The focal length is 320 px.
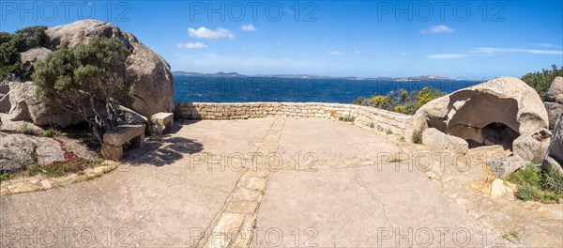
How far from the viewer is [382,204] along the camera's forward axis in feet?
20.0

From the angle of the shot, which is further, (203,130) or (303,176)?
(203,130)

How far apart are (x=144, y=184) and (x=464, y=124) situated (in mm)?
10856

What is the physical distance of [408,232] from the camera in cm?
512

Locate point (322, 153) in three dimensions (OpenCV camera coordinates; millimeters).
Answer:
(1208, 875, 9344)

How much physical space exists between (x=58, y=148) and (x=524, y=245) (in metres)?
9.12

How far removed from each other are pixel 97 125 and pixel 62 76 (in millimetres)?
1652

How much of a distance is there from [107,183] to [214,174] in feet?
7.38

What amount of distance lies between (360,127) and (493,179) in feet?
22.6

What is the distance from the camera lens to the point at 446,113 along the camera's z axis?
1066 centimetres

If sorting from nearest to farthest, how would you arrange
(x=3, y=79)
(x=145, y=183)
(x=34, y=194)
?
(x=34, y=194)
(x=145, y=183)
(x=3, y=79)

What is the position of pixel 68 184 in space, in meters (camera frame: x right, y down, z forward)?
(-4.09, 1.16, 6.05)

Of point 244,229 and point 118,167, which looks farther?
point 118,167

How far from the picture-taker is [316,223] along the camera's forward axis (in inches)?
217

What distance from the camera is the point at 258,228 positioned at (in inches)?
211

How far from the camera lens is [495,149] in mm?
10258

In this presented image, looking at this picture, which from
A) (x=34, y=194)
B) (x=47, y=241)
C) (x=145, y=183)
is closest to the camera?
(x=47, y=241)

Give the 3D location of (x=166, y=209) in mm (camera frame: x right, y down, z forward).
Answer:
(-2133, 1593, 5859)

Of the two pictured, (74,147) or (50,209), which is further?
(74,147)

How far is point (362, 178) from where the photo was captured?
289 inches

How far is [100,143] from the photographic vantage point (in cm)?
827

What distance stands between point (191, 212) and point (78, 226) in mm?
1782

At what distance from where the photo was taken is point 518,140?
8.45m
